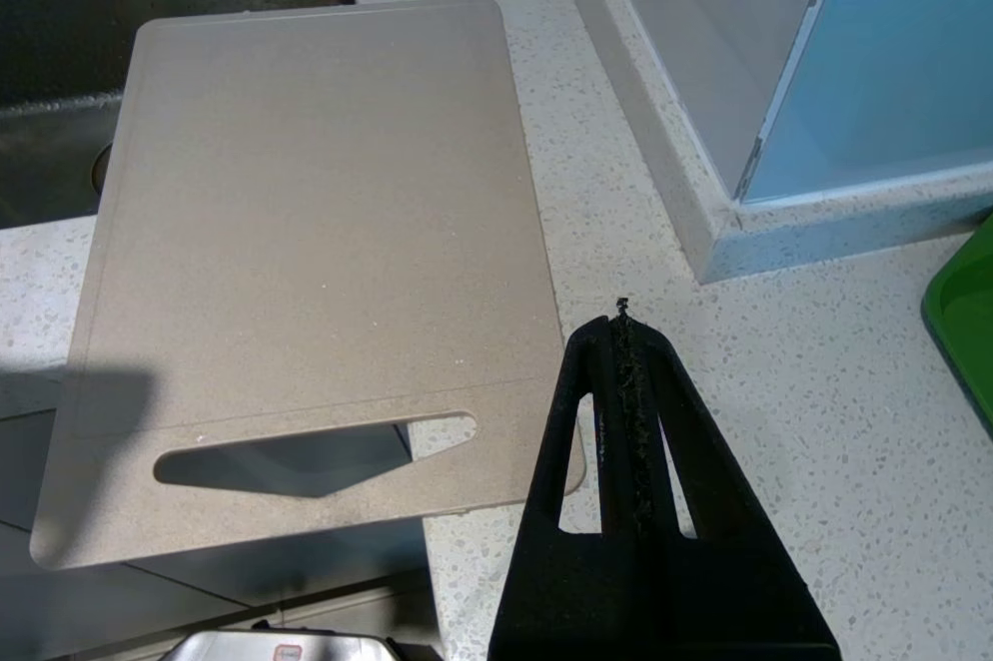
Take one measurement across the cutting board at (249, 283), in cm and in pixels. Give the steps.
Real size ≈ 25.1 cm
Edges: (81, 296), (547, 261)
Apparent size = √((547 - 81)² + (296 - 261)²) = 467 px
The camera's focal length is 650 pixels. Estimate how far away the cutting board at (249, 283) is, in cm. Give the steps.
Depth = focal length · real size / apparent size = 650 · 25.1 / 467 = 34.9 cm
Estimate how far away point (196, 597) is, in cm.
80.1
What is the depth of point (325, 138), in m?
0.397
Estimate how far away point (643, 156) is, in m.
0.394
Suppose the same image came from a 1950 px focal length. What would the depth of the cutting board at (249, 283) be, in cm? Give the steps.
Depth = focal length · real size / apparent size = 1950 · 25.1 / 467 = 104.8 cm
